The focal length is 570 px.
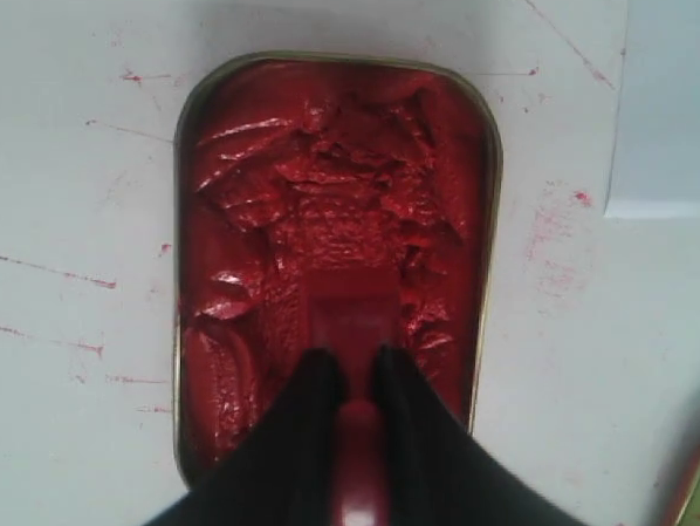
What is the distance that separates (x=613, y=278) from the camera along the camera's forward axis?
6.85 inches

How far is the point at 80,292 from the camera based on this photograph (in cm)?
17.5

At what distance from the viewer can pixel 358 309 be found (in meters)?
0.116

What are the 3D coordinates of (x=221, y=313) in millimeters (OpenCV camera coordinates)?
(-35, 14, 157)

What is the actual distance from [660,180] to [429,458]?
0.418ft

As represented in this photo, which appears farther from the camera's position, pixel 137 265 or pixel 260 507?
pixel 137 265

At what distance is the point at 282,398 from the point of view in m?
0.095

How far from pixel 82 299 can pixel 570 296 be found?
5.80 inches

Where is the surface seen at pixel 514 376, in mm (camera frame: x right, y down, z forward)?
(51, 35, 183)

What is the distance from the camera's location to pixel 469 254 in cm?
15.7

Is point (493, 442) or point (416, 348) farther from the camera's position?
point (493, 442)

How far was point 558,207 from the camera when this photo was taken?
16.8cm

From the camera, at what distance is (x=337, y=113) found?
0.487ft

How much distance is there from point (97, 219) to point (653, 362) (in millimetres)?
173

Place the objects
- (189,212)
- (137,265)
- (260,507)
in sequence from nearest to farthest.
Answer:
(260,507), (189,212), (137,265)

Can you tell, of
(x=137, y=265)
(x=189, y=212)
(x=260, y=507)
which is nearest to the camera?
(x=260, y=507)

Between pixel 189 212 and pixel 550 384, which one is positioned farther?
pixel 550 384

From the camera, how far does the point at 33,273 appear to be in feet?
0.572

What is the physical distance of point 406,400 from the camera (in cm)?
9.4

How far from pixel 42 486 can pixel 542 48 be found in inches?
8.15

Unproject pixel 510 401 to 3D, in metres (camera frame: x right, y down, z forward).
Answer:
(0.051, 0.043, 0.185)

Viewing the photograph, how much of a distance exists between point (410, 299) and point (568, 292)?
5.0 cm

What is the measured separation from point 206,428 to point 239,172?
2.81 inches
